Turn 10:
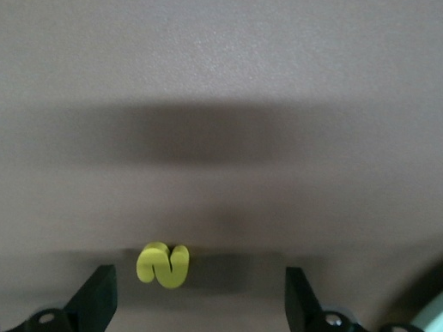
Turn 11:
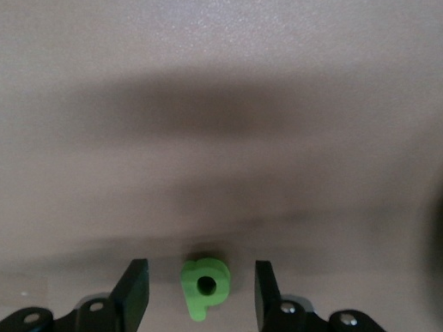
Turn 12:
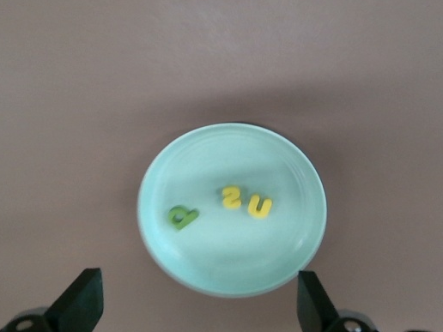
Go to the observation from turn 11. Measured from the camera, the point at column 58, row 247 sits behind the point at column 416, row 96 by 3.1 cm.
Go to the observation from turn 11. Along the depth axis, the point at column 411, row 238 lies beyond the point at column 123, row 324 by 4.3 cm.
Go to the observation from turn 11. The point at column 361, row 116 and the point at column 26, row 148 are 16.0 cm apart.
